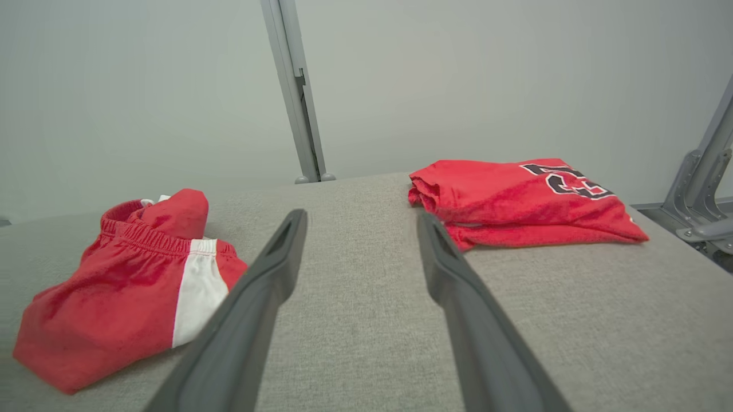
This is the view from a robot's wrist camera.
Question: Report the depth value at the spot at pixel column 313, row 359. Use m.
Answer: Around 0.190 m.

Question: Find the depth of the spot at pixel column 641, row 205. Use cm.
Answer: Roughly 77.8 cm.

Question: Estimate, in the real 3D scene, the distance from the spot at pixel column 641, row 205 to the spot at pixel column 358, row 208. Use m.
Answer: Somewhere around 0.916 m.

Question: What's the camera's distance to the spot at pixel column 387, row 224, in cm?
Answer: 31.1 cm.

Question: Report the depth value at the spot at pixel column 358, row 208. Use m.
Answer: The camera is 0.349 m from the spot at pixel column 358, row 208.

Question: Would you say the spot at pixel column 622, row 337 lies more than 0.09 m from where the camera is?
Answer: yes

